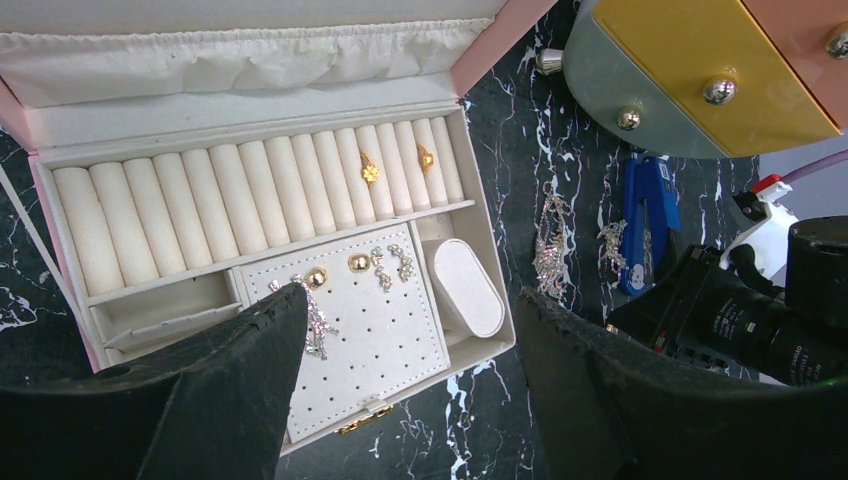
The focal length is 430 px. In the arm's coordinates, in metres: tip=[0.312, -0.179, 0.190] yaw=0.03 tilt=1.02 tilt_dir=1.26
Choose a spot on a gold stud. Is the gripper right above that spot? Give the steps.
Gold stud: at (357, 262)
Where the gripper would land: (321, 285)
Offset right in the picture ~ 0.020 m
Offset up in the picture ~ 0.012 m
Picture right, in the arm's axes = (cos(yaw), sin(yaw)) = (cos(0.03), sin(0.03)) = (1.000, 0.030)
Picture up, in the arm's axes = (-sin(yaw), cos(yaw)) = (-0.030, 1.000)
Move = offset right * picture right + offset up * picture up = 0.020 * (1.000, 0.030) + 0.012 * (-0.030, 1.000) = (0.020, 0.013) m
New position = tip + move = (0.312, -0.179) + (0.020, 0.013) = (0.332, -0.166) m
Length of the move = sqrt(0.020**2 + 0.013**2) = 0.024 m
Lined up (within 0.02 m)? 0.024 >= 0.02, so no
